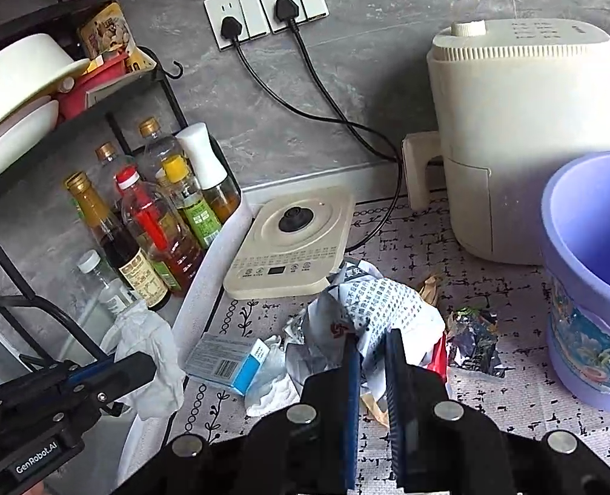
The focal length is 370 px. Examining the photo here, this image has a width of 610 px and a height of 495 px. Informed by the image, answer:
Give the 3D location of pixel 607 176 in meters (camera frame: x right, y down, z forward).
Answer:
(0.252, -0.062, 0.233)

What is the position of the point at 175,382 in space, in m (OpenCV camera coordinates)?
(-0.078, 0.077, 0.200)

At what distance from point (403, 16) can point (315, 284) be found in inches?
14.89

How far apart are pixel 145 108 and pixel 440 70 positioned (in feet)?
1.69

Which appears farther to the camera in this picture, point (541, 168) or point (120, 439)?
point (120, 439)

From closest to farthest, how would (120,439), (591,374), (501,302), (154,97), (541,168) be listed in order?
(591,374)
(541,168)
(501,302)
(120,439)
(154,97)

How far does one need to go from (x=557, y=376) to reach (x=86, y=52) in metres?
0.83

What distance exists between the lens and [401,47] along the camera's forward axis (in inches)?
17.88

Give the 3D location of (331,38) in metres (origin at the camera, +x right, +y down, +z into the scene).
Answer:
(0.028, -0.296, 0.469)

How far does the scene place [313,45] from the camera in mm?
481

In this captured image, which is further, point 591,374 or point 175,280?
point 175,280

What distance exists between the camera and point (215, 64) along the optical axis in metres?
0.53

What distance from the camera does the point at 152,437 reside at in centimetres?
38.0

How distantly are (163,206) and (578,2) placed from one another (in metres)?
0.67

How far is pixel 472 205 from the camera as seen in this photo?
0.36 meters

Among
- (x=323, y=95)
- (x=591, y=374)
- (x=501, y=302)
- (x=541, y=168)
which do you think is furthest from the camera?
(x=323, y=95)

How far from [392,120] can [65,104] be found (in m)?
0.47

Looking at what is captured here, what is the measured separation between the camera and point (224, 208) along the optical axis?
2.028ft

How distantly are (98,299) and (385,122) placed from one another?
1.789 feet

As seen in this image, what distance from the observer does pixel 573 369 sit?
221 millimetres

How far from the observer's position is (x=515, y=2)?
14.27 inches

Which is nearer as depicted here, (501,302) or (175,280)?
(501,302)

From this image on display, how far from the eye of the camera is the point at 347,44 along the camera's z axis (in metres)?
0.47
